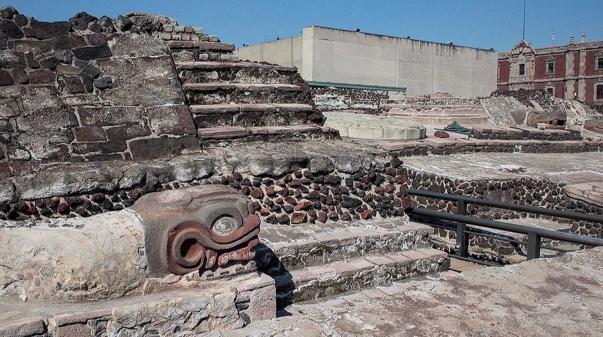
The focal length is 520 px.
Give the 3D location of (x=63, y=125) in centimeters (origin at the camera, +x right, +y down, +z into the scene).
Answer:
(-196, -36, 432)

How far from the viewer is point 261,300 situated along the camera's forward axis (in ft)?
9.25

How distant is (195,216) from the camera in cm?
272

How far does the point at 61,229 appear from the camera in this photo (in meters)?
2.56

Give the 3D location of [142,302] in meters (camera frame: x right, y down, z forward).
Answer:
(-0.76, 0.64, 2.50)

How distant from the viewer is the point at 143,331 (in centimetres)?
244

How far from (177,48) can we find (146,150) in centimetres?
277

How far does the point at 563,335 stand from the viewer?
227 cm

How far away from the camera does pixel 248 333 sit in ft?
8.05

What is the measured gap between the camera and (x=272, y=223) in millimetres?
4500

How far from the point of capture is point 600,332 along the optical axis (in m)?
2.30

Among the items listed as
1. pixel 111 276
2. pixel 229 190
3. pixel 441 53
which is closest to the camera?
pixel 111 276

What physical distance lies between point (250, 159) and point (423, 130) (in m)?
7.65

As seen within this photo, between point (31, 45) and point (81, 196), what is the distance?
202 centimetres

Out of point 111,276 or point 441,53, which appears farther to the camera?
point 441,53

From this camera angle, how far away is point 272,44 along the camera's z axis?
27.5 metres

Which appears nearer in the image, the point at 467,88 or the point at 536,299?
the point at 536,299

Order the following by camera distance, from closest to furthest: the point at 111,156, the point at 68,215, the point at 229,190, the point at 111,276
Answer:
the point at 111,276, the point at 229,190, the point at 68,215, the point at 111,156

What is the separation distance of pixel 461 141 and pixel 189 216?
975cm

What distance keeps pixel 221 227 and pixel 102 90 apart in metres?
2.70

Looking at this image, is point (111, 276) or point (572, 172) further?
point (572, 172)

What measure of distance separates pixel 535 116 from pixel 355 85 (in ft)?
25.6

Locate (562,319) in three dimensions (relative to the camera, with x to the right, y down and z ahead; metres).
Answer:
(1.21, 0.70, 2.43)
